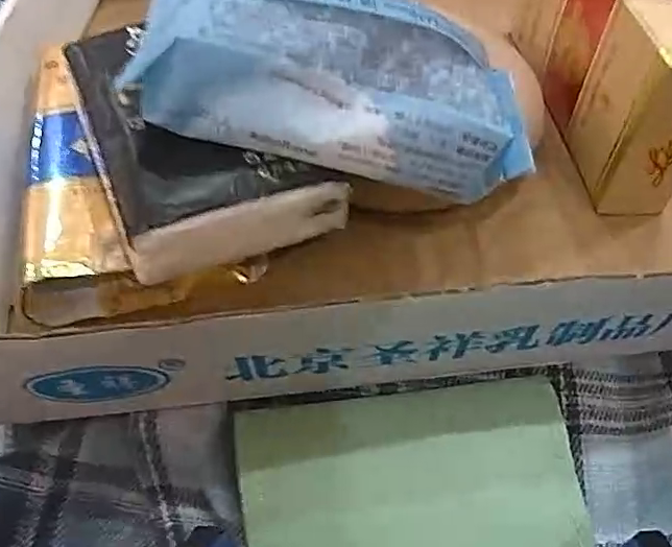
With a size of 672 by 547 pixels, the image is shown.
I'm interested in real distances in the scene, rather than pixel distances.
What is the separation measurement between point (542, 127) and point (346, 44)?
3.05 inches

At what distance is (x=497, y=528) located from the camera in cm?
11.6

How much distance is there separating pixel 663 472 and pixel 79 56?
0.550 ft

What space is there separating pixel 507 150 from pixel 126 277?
85 millimetres

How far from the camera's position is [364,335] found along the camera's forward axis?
0.368 ft

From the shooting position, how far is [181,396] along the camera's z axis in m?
0.127

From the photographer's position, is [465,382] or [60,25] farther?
[60,25]

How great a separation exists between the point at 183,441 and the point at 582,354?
0.089m

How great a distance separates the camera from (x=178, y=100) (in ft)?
0.376

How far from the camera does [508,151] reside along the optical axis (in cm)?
13.1

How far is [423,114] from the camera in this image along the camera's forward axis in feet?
0.399

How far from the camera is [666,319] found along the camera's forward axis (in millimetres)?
121

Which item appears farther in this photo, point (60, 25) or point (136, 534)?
point (60, 25)

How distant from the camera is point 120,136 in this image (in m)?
0.125

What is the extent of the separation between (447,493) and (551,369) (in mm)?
42

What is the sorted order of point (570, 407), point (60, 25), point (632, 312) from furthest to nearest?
point (60, 25) → point (570, 407) → point (632, 312)

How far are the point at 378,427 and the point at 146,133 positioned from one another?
0.077 m

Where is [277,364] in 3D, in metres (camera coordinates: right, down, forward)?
(-0.011, 0.017, 0.119)

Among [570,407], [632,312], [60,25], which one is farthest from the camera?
[60,25]

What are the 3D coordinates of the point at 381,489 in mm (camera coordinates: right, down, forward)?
(8, 42, 121)

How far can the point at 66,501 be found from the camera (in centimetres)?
12.6

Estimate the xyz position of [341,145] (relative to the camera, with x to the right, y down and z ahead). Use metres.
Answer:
(0.001, -0.025, 0.123)
